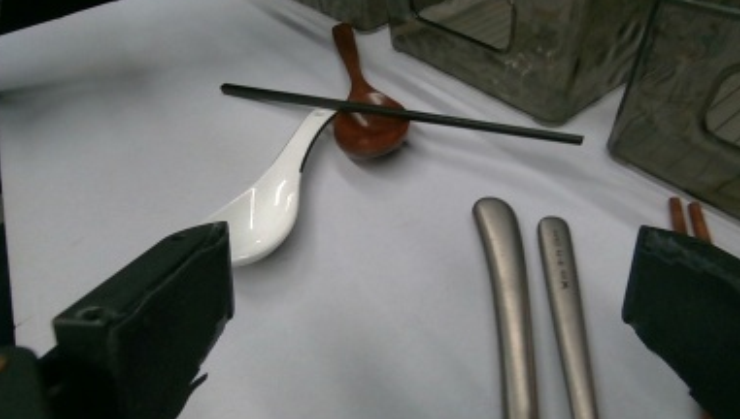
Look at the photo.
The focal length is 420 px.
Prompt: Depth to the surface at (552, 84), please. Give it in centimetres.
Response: about 20.6 cm

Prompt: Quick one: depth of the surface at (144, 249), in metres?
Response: about 0.208 m

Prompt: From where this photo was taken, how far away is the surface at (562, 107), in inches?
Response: about 8.4 in

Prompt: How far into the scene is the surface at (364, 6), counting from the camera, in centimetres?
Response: about 31.8 cm

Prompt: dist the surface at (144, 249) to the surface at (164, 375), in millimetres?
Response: about 163 mm

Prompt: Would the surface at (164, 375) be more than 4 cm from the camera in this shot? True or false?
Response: true

